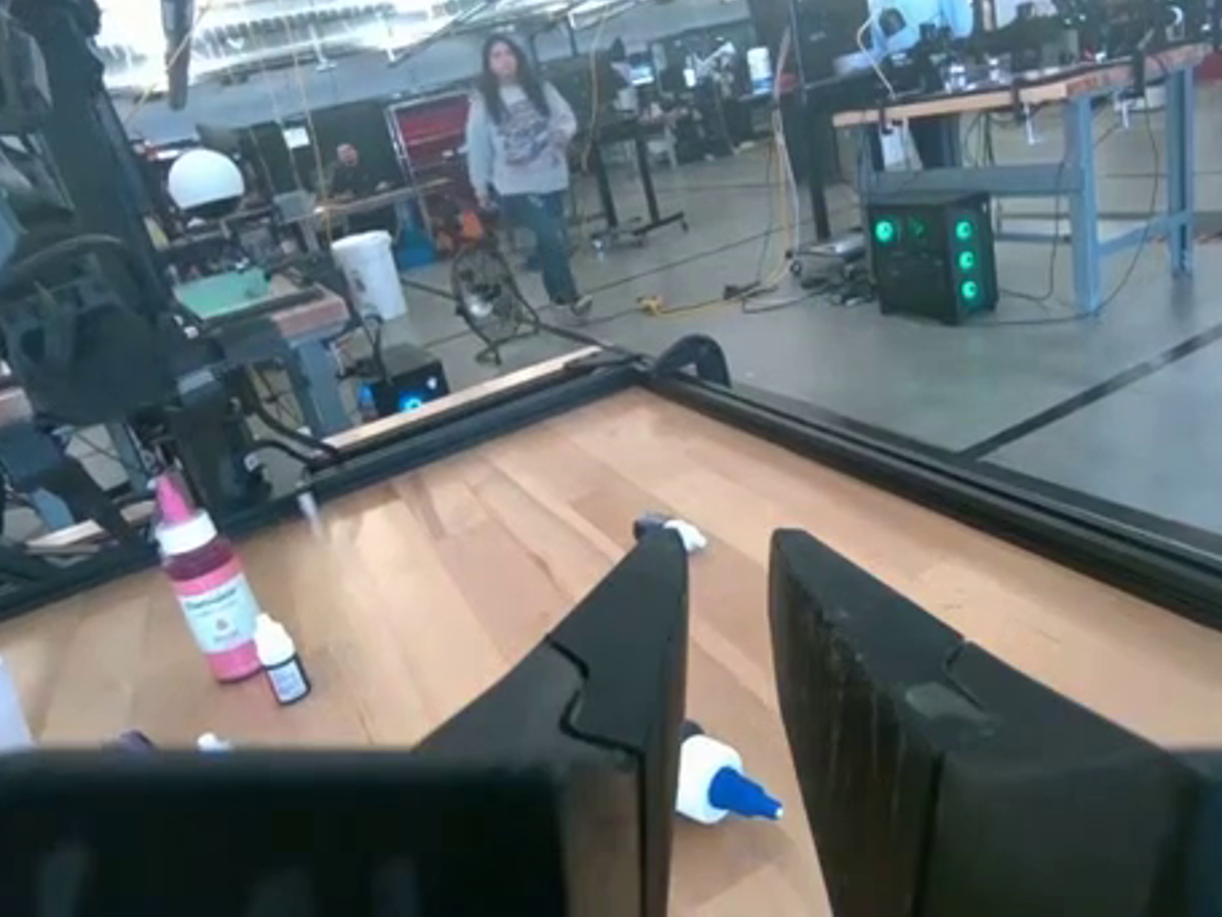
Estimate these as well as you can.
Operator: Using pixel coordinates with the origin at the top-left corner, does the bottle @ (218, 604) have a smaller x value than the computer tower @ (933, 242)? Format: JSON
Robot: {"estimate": "yes"}
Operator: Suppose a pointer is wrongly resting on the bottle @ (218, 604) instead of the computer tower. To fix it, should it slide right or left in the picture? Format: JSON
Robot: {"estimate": "right"}
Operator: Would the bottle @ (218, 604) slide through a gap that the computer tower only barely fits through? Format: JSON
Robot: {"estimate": "yes"}
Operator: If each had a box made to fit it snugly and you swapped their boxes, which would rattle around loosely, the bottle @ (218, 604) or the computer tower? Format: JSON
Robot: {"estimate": "the bottle"}
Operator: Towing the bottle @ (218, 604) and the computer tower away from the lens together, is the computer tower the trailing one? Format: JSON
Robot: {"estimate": "no"}
